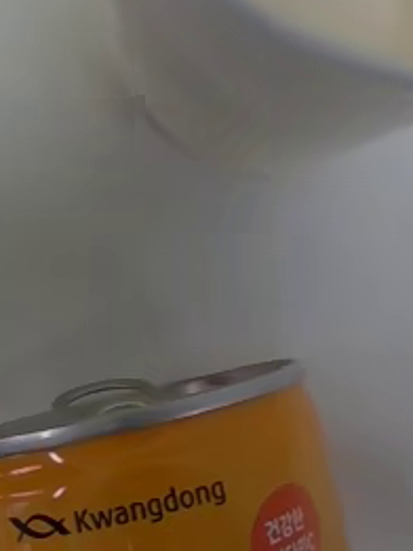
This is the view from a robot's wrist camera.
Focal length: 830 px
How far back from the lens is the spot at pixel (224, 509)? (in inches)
3.7
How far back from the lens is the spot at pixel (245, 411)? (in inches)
3.9
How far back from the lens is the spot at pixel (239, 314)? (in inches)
5.9
